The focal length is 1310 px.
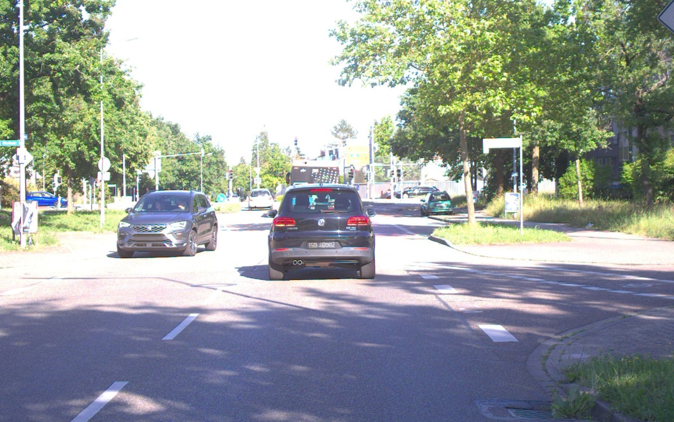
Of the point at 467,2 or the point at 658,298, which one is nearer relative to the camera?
the point at 658,298

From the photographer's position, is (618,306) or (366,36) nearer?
(618,306)

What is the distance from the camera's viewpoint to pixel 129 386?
10.4 m

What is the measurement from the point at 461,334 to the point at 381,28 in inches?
1069

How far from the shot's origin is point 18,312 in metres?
17.8

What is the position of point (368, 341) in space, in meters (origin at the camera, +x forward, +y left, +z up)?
(13.71, -0.33, -1.36)

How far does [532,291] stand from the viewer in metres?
19.7

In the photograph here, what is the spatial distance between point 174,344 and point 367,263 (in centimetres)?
852

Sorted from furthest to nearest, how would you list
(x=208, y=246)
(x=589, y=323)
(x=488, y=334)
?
(x=208, y=246), (x=589, y=323), (x=488, y=334)

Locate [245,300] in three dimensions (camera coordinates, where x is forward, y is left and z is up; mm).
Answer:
(18812, 1320, -1273)

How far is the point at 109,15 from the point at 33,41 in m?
6.27

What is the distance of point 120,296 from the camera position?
792 inches

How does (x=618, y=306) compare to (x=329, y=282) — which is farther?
(x=329, y=282)

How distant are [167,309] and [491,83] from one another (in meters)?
25.5

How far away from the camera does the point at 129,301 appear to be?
62.0ft

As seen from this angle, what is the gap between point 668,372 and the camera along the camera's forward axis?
10.3 metres

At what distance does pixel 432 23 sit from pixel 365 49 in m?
2.42

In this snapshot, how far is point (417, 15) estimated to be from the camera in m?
42.7

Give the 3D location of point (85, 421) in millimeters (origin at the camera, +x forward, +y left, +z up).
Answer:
(8772, 1681, -1400)

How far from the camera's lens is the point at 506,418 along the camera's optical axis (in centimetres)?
923

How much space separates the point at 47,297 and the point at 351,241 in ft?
16.1

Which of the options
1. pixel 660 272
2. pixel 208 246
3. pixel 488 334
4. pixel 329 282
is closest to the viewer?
pixel 488 334

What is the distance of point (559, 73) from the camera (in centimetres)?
4095
